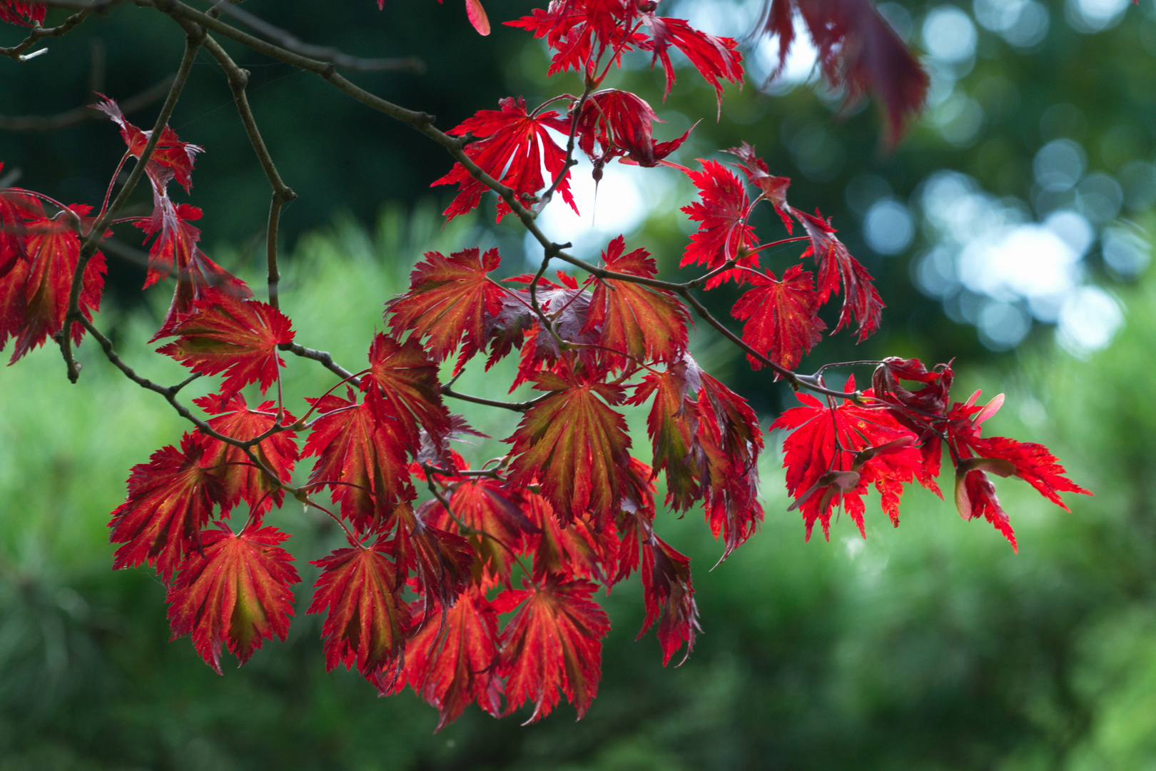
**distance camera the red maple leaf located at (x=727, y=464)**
0.622 m.

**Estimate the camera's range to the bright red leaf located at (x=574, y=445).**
0.611 m.

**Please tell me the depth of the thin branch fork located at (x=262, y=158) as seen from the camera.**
0.685 m.

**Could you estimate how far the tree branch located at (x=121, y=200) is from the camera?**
0.634 m.

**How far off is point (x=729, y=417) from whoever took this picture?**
0.631 m.

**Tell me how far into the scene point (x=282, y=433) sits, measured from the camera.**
0.674 m.

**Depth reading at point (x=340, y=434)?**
0.614 m.

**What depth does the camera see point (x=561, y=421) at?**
0.611 m.

